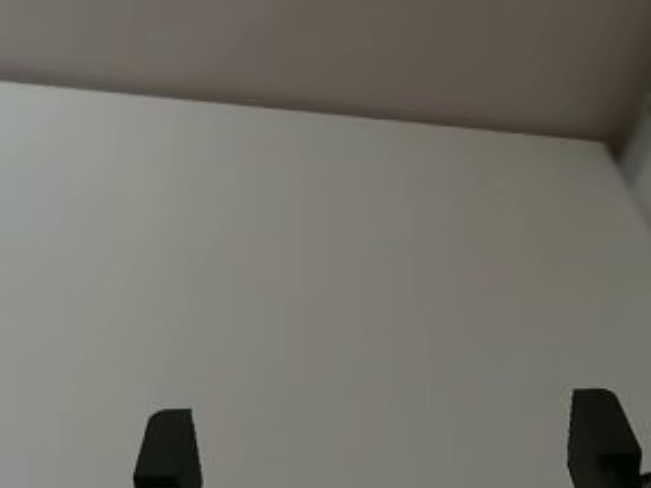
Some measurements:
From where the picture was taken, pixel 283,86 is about fifty-four centimetres away.
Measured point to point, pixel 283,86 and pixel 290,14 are five centimetres apart.
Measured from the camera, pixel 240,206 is forty-seven centimetres away.
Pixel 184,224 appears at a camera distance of forty-five centimetres.
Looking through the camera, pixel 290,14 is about fifty centimetres away.
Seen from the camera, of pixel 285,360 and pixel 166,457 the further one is pixel 285,360.
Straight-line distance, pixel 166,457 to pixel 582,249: thirty-eight centimetres.
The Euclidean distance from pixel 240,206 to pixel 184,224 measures three centimetres.
